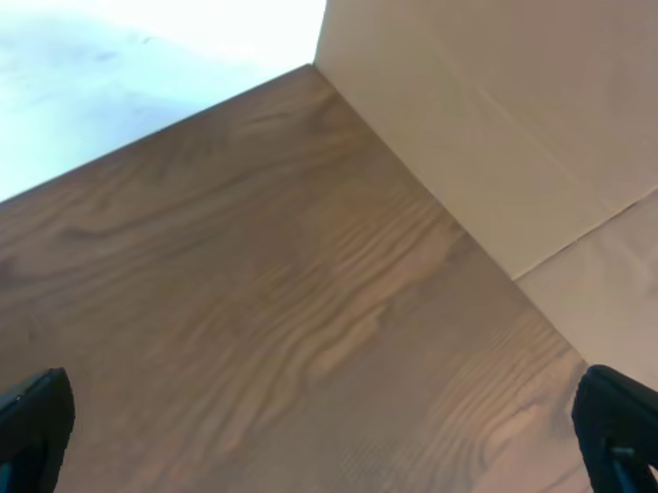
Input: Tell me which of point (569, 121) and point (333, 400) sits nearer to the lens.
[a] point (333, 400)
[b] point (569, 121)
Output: b
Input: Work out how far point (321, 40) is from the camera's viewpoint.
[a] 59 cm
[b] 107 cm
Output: a
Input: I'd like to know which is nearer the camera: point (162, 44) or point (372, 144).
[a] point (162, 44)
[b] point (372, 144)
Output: a
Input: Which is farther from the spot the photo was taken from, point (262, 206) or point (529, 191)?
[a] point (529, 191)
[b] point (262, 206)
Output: b
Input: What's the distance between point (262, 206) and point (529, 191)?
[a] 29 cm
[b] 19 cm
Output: a
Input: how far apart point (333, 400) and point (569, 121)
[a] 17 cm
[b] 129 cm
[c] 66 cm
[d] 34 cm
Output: d
